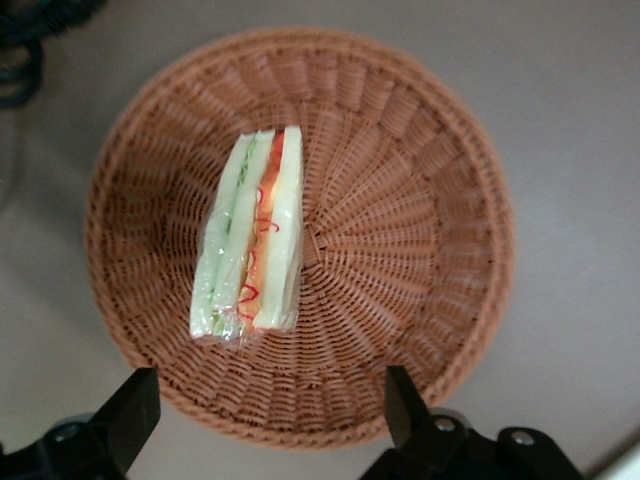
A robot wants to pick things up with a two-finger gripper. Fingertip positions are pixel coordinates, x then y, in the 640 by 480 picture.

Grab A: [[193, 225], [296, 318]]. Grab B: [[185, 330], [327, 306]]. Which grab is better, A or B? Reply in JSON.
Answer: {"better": "B", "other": "slips"}

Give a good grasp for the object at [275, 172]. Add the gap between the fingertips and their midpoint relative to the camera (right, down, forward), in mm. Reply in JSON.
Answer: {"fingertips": [[179, 276], [313, 267]], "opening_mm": 79, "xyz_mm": [-44, 15, 220]}

